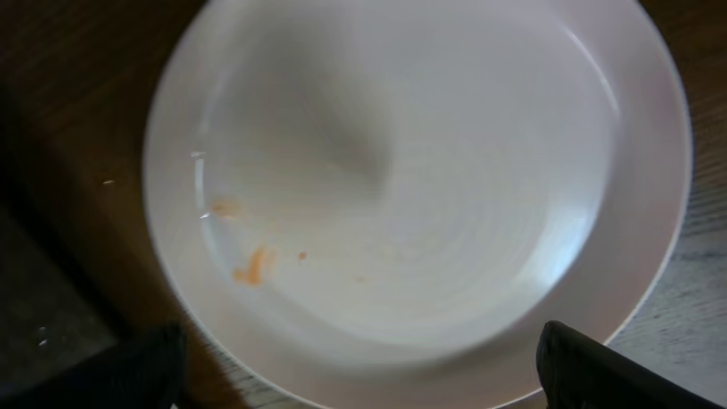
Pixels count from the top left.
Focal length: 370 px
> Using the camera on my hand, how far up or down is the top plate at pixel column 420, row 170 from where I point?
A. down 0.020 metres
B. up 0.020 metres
B
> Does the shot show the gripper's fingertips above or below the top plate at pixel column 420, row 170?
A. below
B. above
A
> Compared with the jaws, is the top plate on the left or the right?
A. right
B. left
A
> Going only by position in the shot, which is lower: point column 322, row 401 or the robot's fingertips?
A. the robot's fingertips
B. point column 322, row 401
B
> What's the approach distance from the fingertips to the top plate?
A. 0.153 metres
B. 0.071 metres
B
